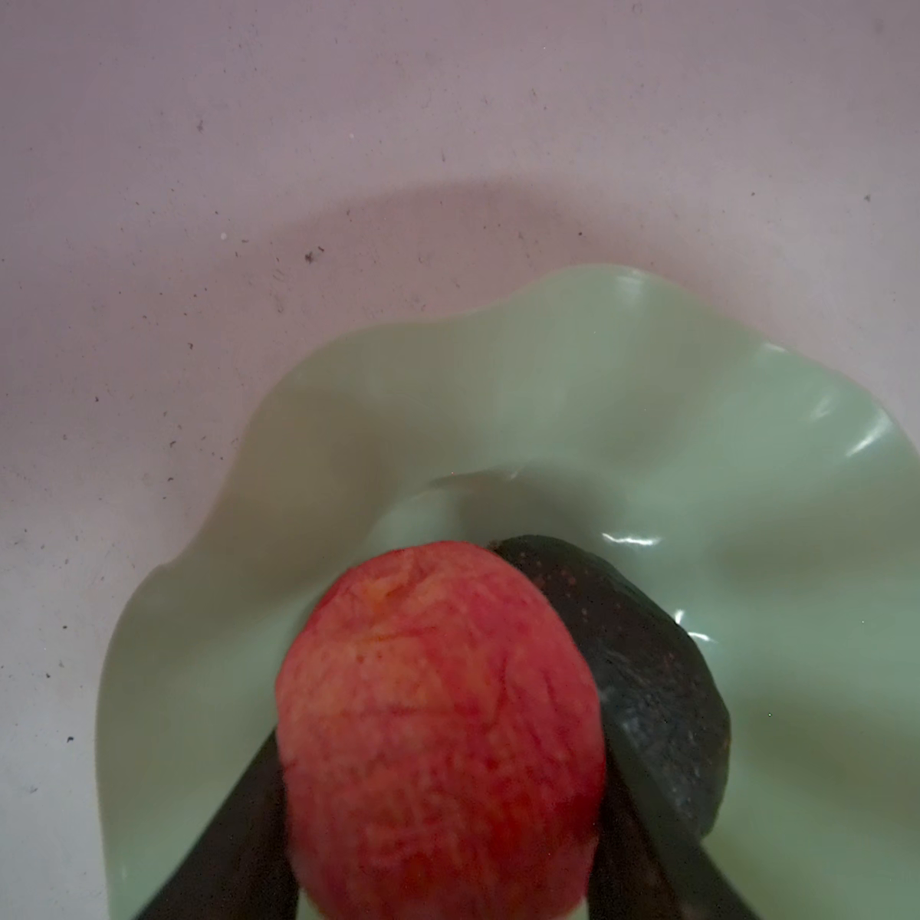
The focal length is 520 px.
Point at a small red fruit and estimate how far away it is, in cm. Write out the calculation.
Location: (437, 694)
Endpoints: (277, 731), (601, 731)
Span in the image = 601 - 277 = 324 px
True span ~ 4.9 cm
Distance = focal length * true span / span in the image = 520 * 4.9 / 324 = 7.9 cm
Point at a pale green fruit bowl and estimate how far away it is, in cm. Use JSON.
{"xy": [590, 413], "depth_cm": 14.7}
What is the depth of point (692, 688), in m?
0.133
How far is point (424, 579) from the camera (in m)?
0.087
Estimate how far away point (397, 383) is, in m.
0.124
